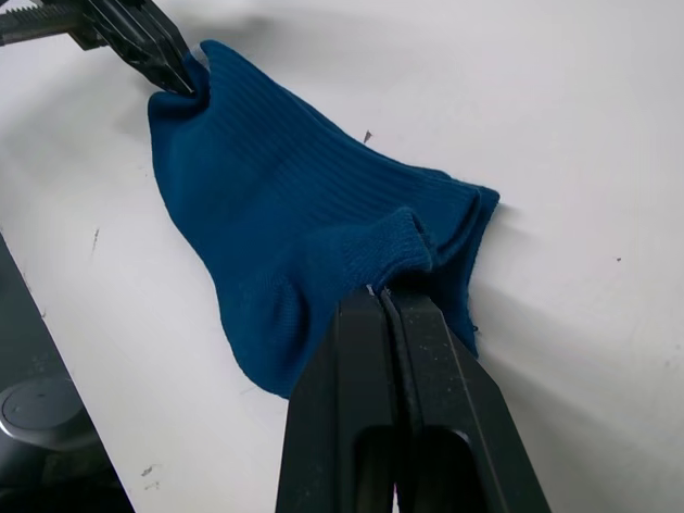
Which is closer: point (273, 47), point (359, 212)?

point (359, 212)

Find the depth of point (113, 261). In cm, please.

20.9

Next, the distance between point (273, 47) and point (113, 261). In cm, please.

15.2

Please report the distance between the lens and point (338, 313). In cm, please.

7.4

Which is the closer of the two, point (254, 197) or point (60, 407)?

point (254, 197)

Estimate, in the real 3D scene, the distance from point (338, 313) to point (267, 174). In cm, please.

11.9

